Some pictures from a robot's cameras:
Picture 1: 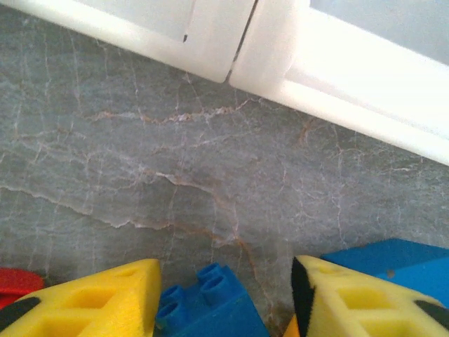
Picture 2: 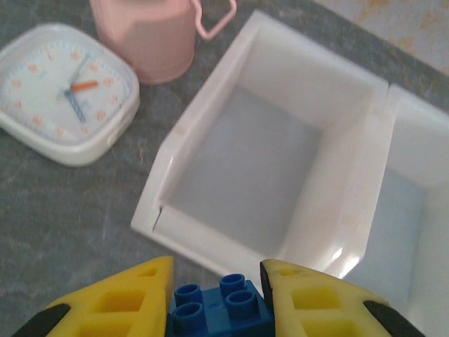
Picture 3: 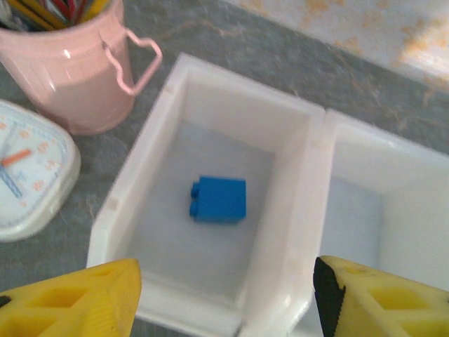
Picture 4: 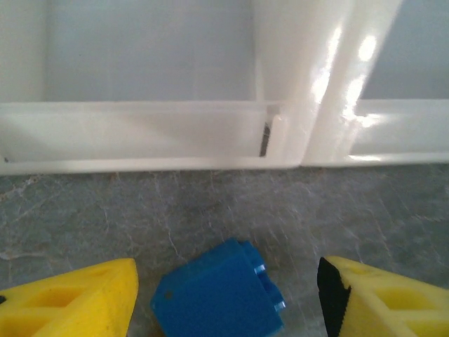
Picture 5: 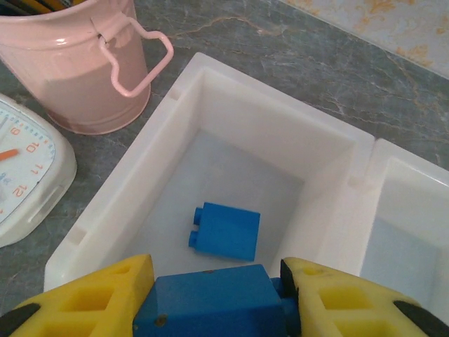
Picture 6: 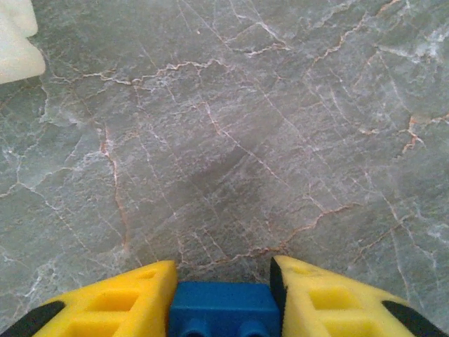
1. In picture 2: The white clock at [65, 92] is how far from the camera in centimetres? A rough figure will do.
20 cm
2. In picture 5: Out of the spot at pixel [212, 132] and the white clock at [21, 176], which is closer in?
the white clock at [21, 176]
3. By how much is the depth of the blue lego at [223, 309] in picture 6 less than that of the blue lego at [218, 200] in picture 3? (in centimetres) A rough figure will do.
14 cm
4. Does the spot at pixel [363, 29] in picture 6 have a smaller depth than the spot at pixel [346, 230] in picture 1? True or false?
true
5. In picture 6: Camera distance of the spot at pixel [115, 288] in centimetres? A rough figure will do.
7 cm
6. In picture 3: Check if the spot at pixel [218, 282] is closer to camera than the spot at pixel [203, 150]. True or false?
true
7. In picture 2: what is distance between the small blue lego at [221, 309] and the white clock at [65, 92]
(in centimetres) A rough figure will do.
19 cm
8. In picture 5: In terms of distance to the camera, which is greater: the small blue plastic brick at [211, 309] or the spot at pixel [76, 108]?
the spot at pixel [76, 108]
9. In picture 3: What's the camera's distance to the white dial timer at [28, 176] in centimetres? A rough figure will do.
20 cm
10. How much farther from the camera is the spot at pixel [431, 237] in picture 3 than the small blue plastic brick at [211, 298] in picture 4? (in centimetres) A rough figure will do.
11 cm
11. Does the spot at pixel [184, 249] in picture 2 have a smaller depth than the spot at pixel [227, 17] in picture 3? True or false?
true
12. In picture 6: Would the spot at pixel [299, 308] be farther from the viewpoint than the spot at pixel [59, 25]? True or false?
false
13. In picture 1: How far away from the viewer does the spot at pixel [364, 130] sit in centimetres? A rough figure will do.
10 cm
